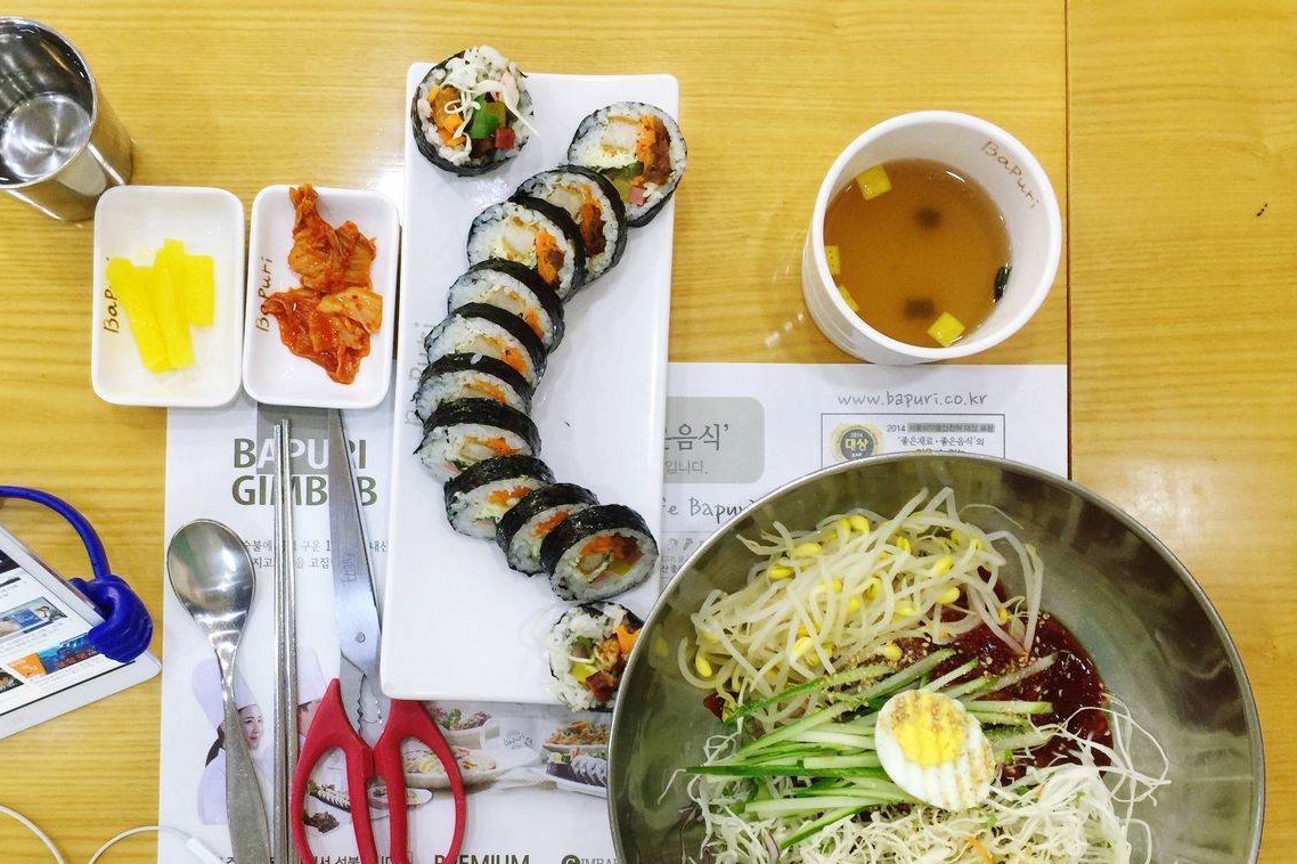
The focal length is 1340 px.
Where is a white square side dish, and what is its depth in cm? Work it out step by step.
Location: (276, 275)
Edge pixels: (306, 406), (328, 187)
Size in the image = sqrt((328 - 306)**2 + (406 - 187)**2) = 220 px
Real size ~ 10.1 cm
Depth = focal length * real size / size in the image = 1340 * 10.1 / 220 = 61.5 cm
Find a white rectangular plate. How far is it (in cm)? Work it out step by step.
Location: (569, 410)
Edge pixels: (468, 694), (587, 78)
Size in the image = sqrt((587 - 468)**2 + (694 - 78)**2) = 627 px
Real size ~ 28.3 cm
Depth = focal length * real size / size in the image = 1340 * 28.3 / 627 = 60.5 cm
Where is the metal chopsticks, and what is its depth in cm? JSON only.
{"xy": [286, 689], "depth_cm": 61.5}
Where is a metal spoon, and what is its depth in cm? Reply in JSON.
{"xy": [221, 620], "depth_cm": 61.8}
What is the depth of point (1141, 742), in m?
0.57
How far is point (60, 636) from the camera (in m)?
0.59
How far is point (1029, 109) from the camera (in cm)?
63.0
